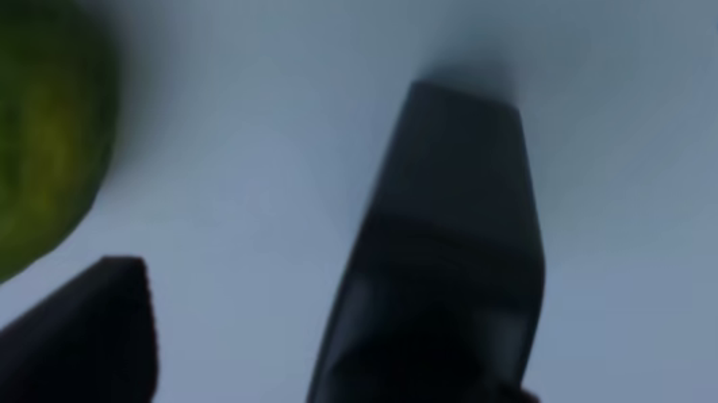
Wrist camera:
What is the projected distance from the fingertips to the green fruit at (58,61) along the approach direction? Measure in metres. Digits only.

0.091

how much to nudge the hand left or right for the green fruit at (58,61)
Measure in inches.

left by 3.8

